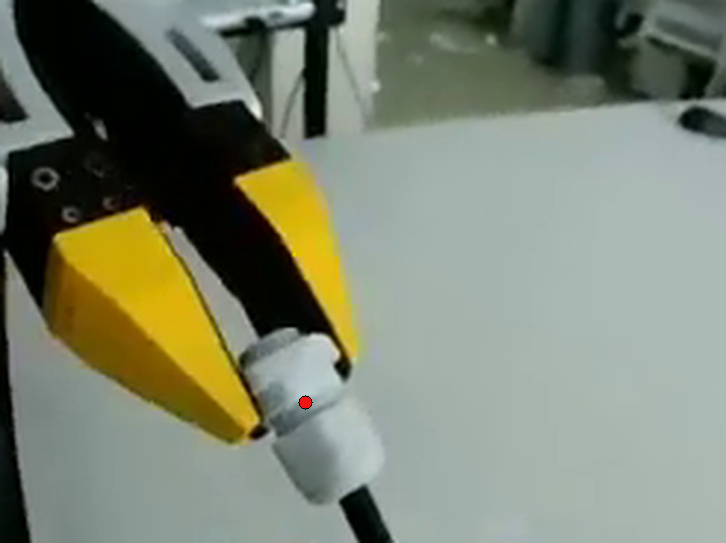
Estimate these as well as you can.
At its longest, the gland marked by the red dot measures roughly 3.1cm.
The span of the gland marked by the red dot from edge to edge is 1.8cm.
